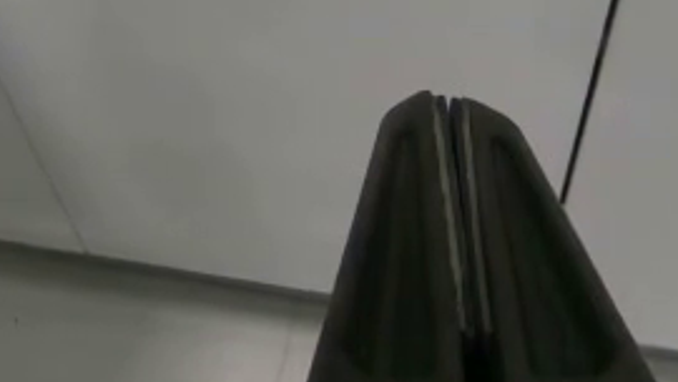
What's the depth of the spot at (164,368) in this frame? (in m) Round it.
The distance from the camera to the spot at (164,368) is 0.79 m.
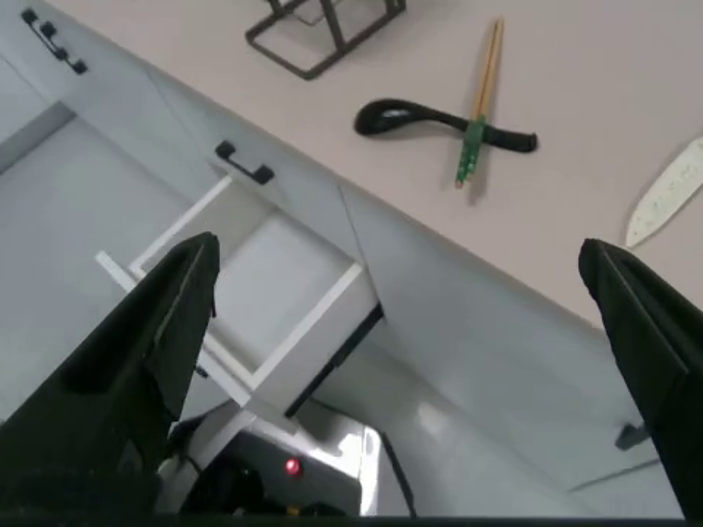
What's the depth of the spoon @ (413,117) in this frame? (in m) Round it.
The distance from the camera to the spoon @ (413,117) is 0.43 m.
